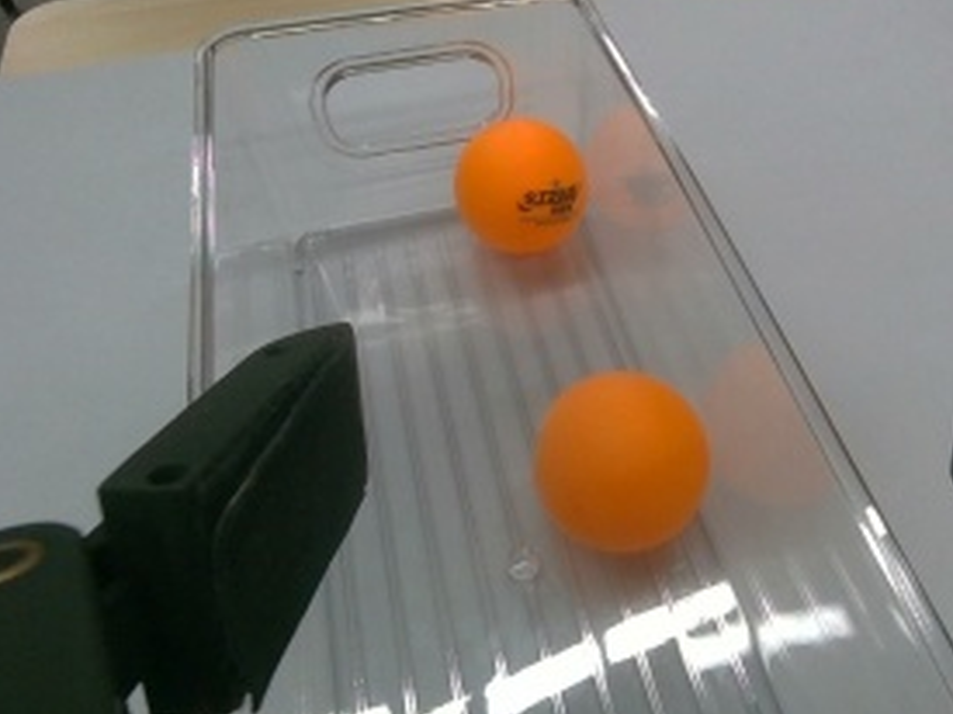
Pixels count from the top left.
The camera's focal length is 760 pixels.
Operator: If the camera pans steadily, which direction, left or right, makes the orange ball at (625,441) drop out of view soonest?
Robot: Left
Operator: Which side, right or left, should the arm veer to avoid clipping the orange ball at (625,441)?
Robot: Left
